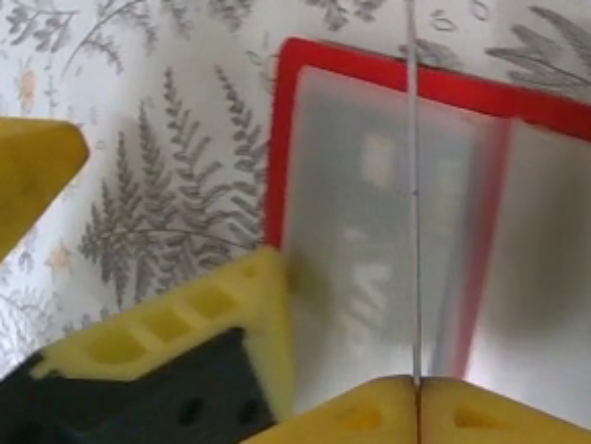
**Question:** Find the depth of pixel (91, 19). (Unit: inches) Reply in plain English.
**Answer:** From where the picture was taken, pixel (91, 19) is about 12.0 inches away.

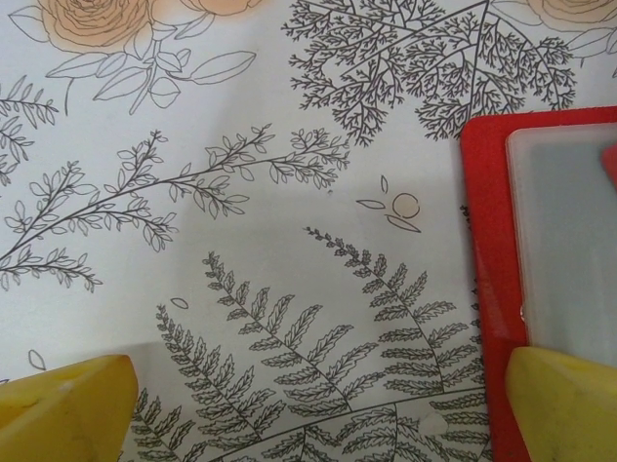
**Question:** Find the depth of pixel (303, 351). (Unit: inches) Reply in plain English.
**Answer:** From where the picture was taken, pixel (303, 351) is about 4.0 inches away.

